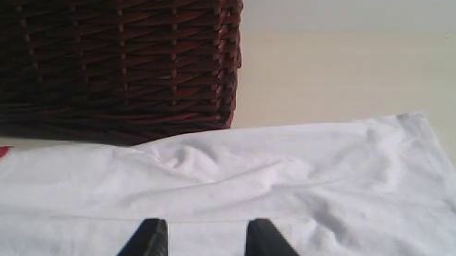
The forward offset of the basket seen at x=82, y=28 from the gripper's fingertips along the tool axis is 0.29 m.
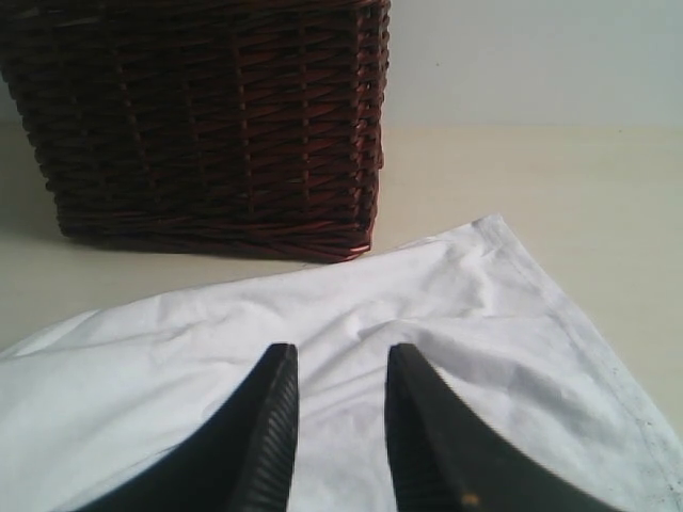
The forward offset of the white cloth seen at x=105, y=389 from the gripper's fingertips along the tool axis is 0.17 m.
